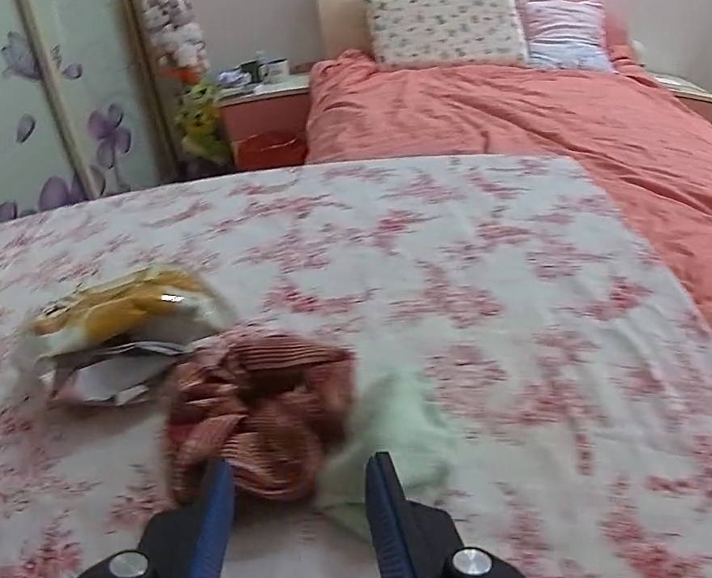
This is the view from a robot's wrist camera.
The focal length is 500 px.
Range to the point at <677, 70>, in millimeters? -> 2186
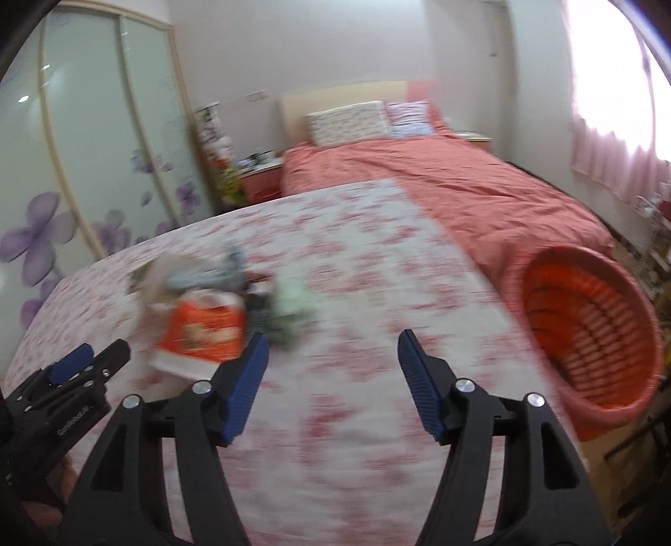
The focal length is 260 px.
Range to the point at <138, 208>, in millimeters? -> 1224
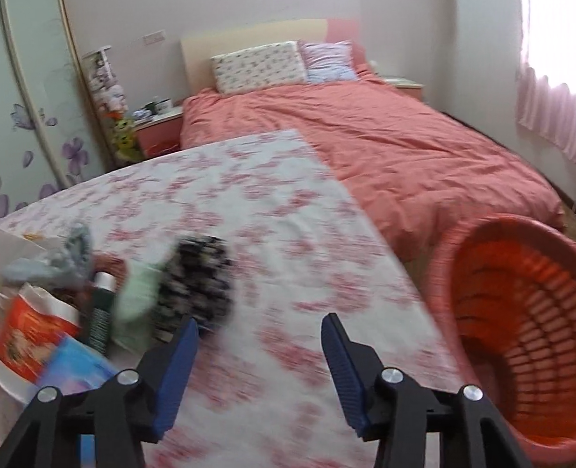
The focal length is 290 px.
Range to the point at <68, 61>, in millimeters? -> 1450
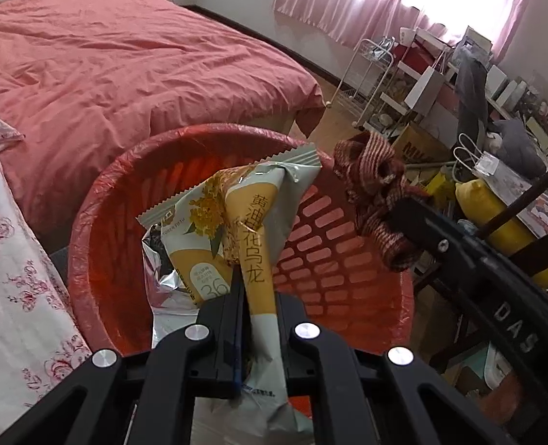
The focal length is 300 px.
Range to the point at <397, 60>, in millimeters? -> 1513
